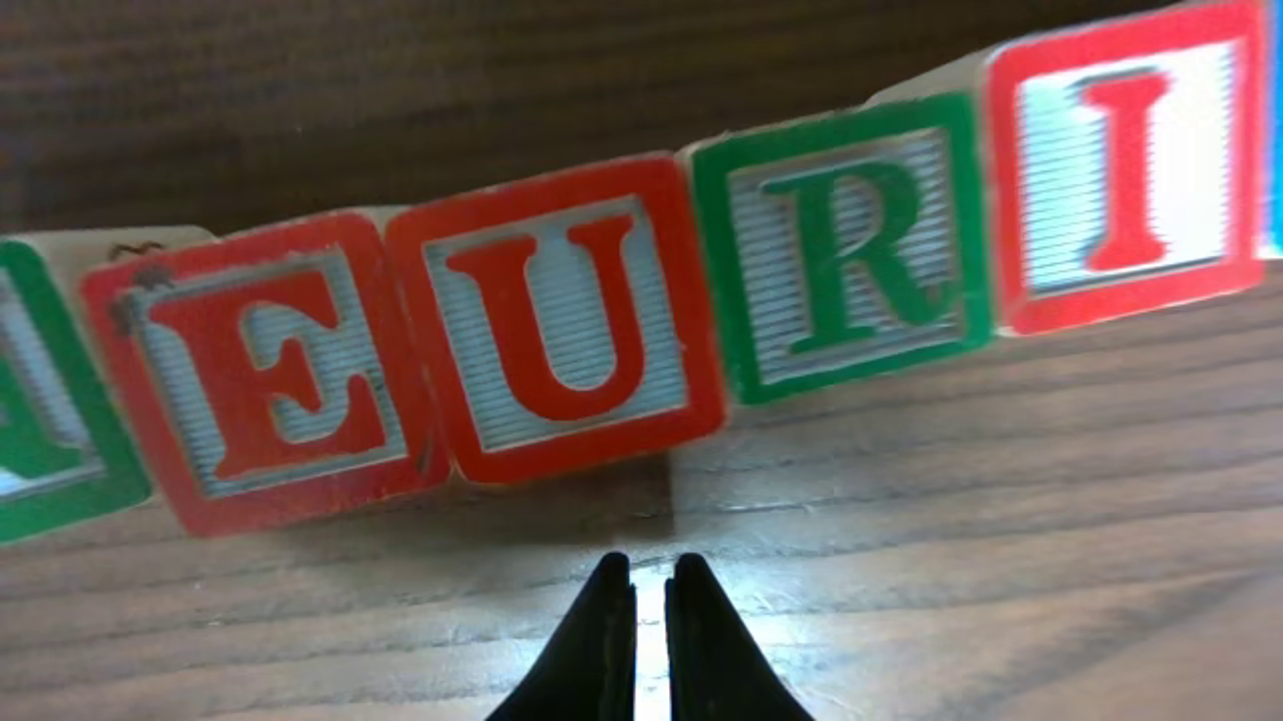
### For a 0.015 metres opening, is the green-faced block @ (838, 207) narrow enough?
[1] No
[2] Yes
1

### So how far away from us is the green-faced block @ (838, 207) in this picture?
[1] 0.03 metres
[2] 0.07 metres
[3] 0.02 metres
2

